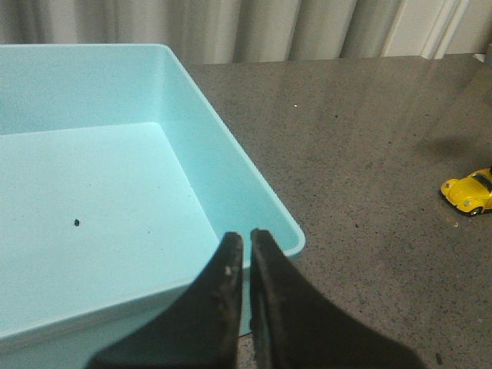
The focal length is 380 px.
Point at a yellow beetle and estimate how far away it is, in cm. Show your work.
Pixel: (469, 194)
Opposite edges: (465, 177), (477, 213)
Size in the image = √((477 - 465)² + (213 - 177)²) = 38 px
Physical size ≈ 4.5 cm
Distance = focal length × physical size / size in the image = 380 × 4.5 / 38 = 45.0 cm
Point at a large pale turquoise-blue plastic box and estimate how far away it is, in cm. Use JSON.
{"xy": [127, 178], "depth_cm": 38.3}
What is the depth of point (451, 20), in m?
0.864
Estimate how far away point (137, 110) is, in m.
0.447
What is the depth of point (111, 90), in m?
0.420
